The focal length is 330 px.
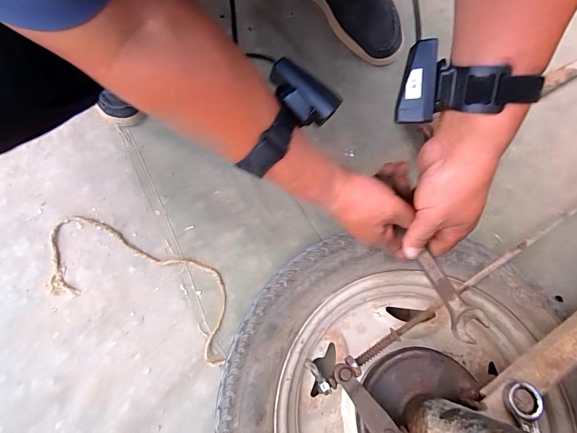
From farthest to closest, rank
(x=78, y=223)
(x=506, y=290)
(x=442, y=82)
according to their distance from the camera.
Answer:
1. (x=78, y=223)
2. (x=506, y=290)
3. (x=442, y=82)

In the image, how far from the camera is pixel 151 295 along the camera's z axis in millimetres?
478

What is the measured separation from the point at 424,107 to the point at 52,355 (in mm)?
554

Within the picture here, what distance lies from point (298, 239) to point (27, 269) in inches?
15.52

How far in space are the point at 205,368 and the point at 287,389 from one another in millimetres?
136

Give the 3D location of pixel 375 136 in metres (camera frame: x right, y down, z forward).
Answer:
(0.137, -0.127, 0.513)

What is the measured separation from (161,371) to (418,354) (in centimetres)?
32.9

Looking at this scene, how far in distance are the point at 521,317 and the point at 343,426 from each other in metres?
0.246

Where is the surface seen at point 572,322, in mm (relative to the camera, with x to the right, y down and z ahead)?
(274, 103, 317)

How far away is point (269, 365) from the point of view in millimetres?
368

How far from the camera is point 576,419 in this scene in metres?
0.352

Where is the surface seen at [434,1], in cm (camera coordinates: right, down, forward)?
(25.7, -37.9, 56.7)

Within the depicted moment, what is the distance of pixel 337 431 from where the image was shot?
393 millimetres

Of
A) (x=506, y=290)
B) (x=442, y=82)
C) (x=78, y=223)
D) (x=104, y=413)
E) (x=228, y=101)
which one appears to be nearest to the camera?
(x=228, y=101)

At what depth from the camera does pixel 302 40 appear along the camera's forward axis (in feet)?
1.775

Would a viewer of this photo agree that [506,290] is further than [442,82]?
Yes

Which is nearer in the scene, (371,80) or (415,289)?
(415,289)

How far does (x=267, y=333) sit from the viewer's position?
0.377m

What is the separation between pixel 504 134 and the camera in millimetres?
267

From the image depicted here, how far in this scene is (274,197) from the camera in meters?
0.500

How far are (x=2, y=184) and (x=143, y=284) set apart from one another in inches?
10.52

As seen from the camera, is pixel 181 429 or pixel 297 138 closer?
pixel 297 138

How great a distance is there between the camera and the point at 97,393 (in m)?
0.449
